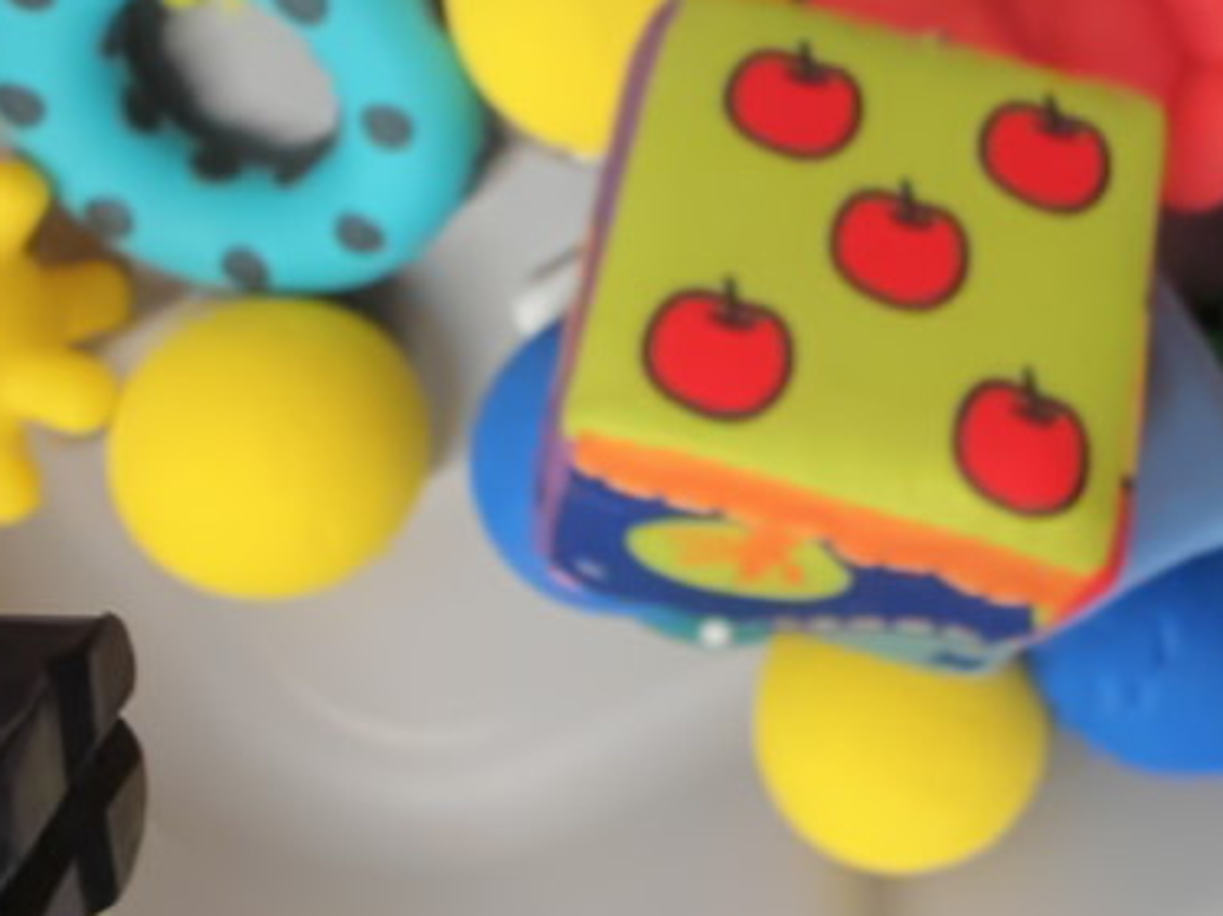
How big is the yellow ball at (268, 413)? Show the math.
Actual size: about 5.8 cm
Opposite edges: (268, 299), (268, 597)
Size in the image = 597 - 299 = 298 px
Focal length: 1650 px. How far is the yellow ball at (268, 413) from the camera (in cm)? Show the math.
Distance = focal length * actual size / size in the image = 1650 * 5.8 / 298 = 32.1 cm
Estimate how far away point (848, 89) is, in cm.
23.9
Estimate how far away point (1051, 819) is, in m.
0.354
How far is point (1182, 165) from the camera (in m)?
0.298
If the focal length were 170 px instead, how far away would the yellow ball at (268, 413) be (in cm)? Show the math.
Distance = focal length * actual size / size in the image = 170 * 5.8 / 298 = 3.3 cm
